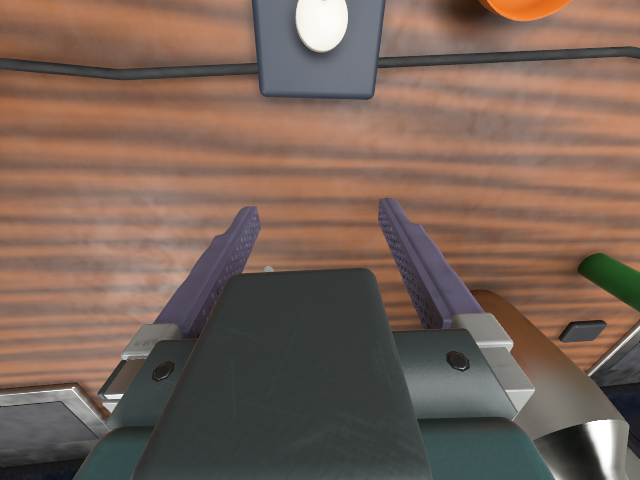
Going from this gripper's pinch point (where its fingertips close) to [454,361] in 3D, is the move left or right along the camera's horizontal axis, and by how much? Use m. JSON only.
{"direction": "right", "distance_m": 0.031}

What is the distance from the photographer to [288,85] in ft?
1.07

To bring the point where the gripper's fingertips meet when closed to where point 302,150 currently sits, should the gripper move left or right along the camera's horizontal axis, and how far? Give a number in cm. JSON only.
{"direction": "left", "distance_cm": 2.6}

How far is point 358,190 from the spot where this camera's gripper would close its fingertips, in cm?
28.3

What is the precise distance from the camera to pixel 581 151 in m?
0.44

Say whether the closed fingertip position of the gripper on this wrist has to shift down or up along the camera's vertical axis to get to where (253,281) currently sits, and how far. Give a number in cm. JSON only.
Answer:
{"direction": "down", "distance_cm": 2.6}

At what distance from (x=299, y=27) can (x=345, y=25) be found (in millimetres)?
53

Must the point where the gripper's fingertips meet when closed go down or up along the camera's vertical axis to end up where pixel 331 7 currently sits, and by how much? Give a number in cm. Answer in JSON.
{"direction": "up", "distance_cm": 23.8}

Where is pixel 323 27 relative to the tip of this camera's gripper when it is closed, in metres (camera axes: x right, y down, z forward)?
(0.005, -0.223, 0.111)

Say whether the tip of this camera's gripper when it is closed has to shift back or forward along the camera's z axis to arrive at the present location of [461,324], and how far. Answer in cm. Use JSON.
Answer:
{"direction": "back", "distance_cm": 9.4}

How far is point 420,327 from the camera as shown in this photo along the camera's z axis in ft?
2.15

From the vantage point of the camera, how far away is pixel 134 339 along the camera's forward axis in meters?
0.07

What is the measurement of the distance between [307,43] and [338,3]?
1.93 inches

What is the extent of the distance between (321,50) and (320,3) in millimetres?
41

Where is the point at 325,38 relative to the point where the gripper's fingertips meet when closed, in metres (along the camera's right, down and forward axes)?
(0.008, -0.215, 0.117)

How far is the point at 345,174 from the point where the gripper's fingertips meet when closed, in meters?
0.27

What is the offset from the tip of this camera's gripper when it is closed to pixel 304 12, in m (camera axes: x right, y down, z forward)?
(-0.016, -0.232, 0.103)

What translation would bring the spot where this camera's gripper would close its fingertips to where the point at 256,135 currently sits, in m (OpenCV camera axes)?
(-0.094, -0.139, 0.202)

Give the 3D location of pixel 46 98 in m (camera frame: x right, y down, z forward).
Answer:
(-0.356, -0.184, 0.320)

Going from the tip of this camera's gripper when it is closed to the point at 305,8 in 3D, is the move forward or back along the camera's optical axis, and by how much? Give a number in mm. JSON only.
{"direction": "forward", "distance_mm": 102}
